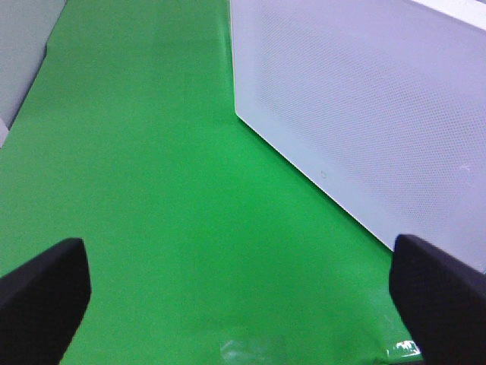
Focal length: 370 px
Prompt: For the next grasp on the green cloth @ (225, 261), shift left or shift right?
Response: Left

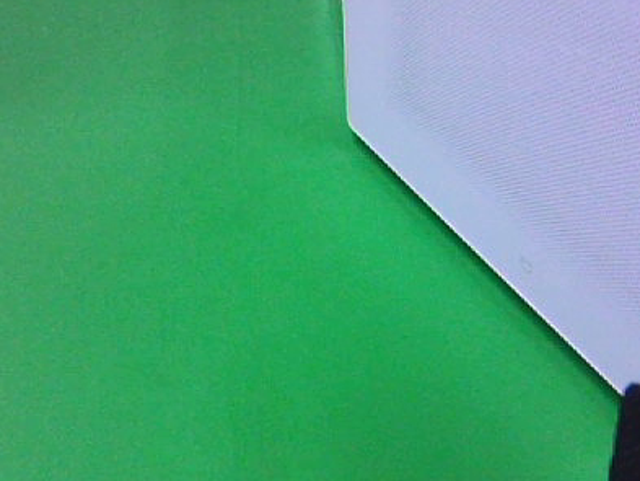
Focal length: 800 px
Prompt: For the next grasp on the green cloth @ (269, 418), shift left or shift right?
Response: Left

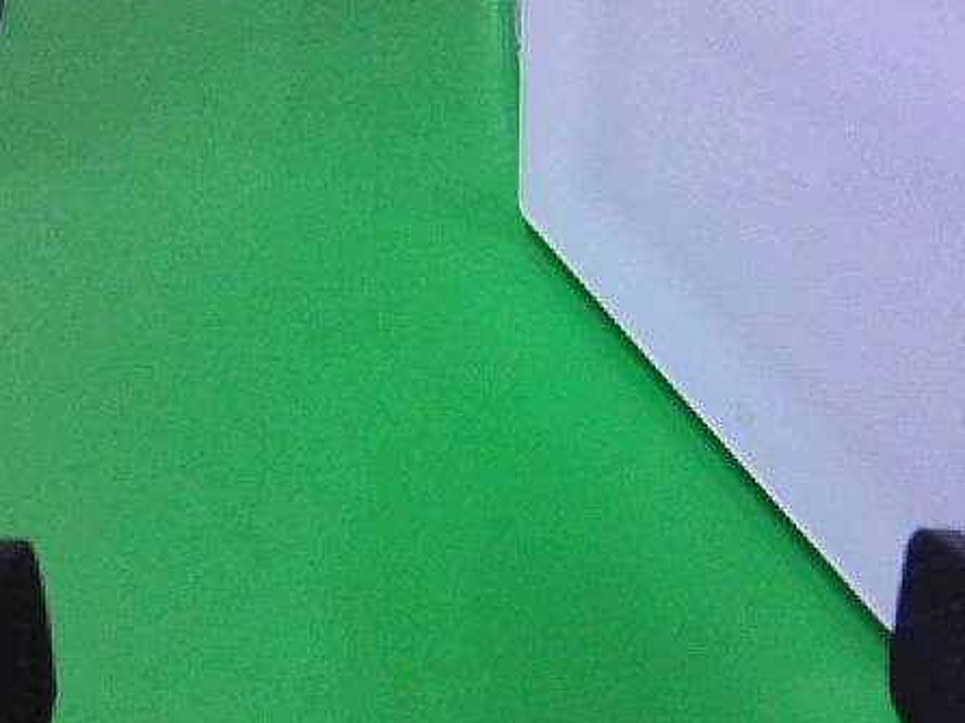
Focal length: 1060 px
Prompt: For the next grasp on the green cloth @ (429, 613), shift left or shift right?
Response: Left

